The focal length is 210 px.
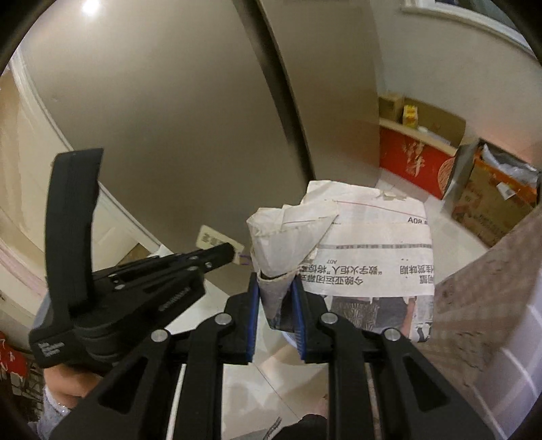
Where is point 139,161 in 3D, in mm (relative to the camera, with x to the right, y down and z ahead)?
(-249, -123, 321)

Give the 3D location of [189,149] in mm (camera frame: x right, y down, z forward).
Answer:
(-164, -153, 372)

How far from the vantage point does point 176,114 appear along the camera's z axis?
1.031 feet

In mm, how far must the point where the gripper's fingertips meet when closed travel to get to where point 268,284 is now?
24

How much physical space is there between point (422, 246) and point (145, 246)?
4.995ft

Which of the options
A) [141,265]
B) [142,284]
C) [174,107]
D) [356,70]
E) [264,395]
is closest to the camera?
[142,284]

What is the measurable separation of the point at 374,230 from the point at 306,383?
2.405 ft

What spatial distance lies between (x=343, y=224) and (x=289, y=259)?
4.8 centimetres

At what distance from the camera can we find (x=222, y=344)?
0.07 metres

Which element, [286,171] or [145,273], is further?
[286,171]

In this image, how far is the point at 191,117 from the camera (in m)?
0.34

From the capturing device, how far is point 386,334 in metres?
0.06

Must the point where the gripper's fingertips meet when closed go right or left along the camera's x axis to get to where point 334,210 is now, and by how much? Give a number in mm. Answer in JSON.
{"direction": "right", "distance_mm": 43}

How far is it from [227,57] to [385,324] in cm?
45.7

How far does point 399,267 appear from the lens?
0.368 feet

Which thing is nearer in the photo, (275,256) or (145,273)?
(275,256)

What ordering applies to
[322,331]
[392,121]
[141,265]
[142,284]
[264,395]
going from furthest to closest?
[392,121] > [264,395] > [141,265] > [142,284] > [322,331]

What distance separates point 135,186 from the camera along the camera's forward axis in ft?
1.12

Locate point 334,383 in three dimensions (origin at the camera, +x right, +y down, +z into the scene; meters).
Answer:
(0.018, 0.046, 0.046)

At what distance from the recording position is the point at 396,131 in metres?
0.80

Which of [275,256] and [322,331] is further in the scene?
[275,256]

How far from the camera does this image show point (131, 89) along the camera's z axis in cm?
23.4

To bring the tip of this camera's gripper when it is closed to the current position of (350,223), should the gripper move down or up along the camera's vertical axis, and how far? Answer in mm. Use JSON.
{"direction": "up", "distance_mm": 38}

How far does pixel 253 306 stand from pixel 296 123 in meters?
0.54

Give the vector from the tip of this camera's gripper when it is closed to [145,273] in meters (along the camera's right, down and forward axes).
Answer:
(-0.102, 0.001, 0.010)

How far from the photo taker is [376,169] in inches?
36.06

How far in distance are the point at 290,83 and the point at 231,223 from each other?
0.39 metres
